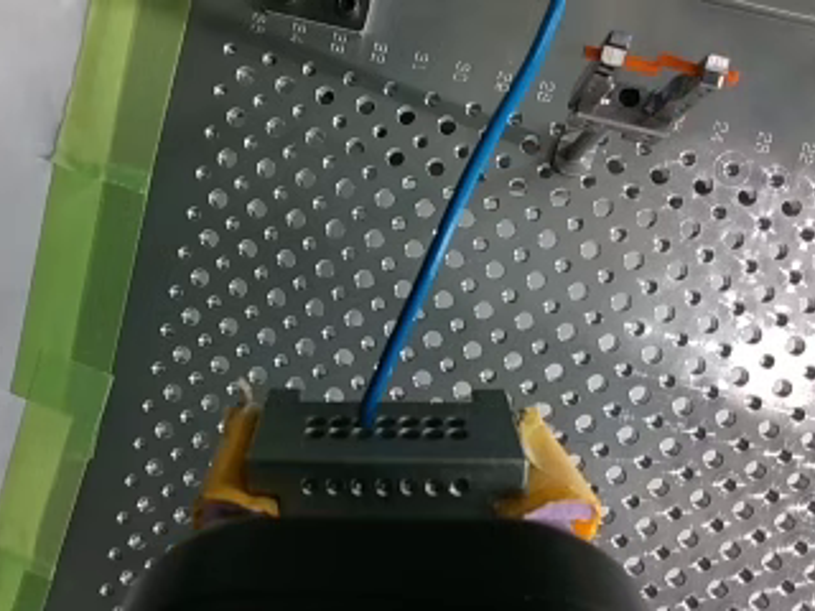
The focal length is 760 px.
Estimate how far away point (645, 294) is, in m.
0.359
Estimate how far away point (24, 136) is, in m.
0.385
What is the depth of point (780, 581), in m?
0.363
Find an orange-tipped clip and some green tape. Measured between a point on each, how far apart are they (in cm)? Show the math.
Orange-tipped clip: pixel (648, 67), depth ≈ 19.8 cm
Green tape: pixel (118, 98), depth ≈ 37.8 cm
Offset in the image plane ≈ 20.1 cm
Depth offset = 37.8 − 19.8 = 18.0 cm
Distance = √(offset in the image plane² + depth offset²) = √(20.1² + 18.0²) = 27.0 cm
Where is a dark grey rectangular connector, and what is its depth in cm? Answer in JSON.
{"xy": [355, 472], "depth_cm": 11.4}
